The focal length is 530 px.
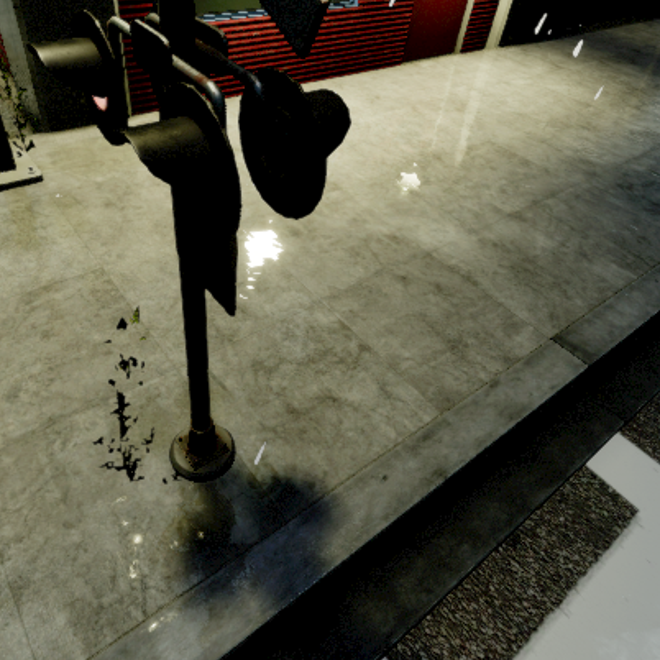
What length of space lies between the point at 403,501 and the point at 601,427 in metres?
1.75

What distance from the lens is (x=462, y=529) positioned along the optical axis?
318cm

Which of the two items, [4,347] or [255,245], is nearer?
[4,347]

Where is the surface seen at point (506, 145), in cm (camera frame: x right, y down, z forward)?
(220, -233, 661)

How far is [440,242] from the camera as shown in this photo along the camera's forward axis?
16.1 ft

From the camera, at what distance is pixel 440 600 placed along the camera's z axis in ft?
9.53

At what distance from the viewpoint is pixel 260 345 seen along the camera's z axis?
371cm

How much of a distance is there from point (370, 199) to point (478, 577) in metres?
3.52

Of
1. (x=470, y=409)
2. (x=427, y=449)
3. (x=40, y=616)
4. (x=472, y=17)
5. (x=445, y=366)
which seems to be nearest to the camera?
(x=40, y=616)

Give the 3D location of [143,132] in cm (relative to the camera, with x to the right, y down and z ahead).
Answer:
(-45, -47, 120)

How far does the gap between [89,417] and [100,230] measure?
1.96 meters

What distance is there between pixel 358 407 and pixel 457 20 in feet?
27.2

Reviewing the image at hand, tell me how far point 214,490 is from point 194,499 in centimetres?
12

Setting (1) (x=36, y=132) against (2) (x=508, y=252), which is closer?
(2) (x=508, y=252)

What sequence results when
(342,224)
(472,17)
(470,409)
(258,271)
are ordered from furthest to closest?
(472,17)
(342,224)
(258,271)
(470,409)

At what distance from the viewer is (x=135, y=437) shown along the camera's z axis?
10.1ft

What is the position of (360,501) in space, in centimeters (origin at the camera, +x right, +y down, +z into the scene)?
(16, 94, 297)

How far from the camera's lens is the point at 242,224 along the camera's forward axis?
15.5 ft

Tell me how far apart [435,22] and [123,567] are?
919 centimetres

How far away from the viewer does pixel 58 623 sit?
93.3 inches

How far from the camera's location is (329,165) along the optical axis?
570cm

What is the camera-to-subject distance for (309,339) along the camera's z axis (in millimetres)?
3815

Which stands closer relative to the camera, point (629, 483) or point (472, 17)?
point (629, 483)
